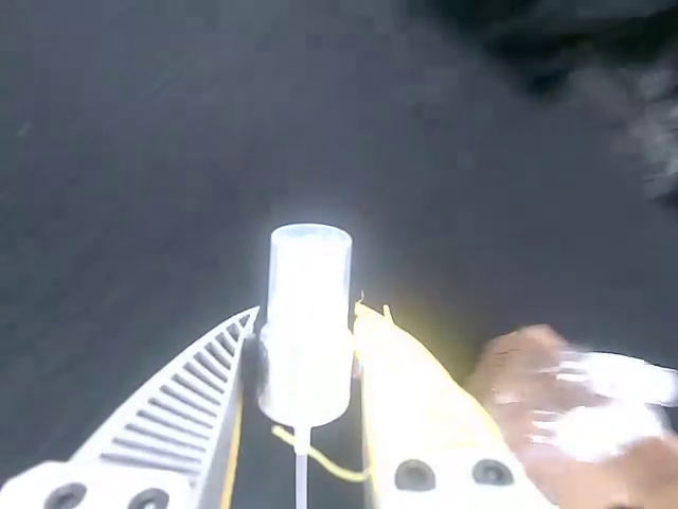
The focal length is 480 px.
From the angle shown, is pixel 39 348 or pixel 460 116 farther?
pixel 460 116

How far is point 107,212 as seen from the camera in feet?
1.122

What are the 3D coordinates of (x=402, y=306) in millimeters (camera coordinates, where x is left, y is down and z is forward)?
(-56, 44, 359)

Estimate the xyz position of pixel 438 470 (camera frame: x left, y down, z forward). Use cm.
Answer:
(-1.8, 3.5, 7.7)

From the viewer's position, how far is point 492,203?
0.400m

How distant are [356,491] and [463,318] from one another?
14.4 centimetres

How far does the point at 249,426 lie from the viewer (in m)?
0.316

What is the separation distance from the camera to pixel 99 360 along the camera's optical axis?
312 millimetres

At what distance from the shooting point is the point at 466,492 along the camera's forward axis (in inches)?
2.87

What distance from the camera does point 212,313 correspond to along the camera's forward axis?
0.333m

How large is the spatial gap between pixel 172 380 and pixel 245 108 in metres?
0.318

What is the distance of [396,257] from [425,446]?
29.1 cm

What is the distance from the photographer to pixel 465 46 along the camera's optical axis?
44.5 cm

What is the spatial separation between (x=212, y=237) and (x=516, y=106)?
0.292 meters

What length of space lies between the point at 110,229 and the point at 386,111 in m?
0.236

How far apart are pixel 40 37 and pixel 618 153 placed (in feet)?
1.632

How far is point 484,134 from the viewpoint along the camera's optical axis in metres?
0.418

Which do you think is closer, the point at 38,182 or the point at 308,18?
the point at 38,182

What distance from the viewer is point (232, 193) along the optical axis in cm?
36.1

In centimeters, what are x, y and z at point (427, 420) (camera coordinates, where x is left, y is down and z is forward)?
(-1.9, 3.2, 9.0)

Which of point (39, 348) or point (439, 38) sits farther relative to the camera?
point (439, 38)
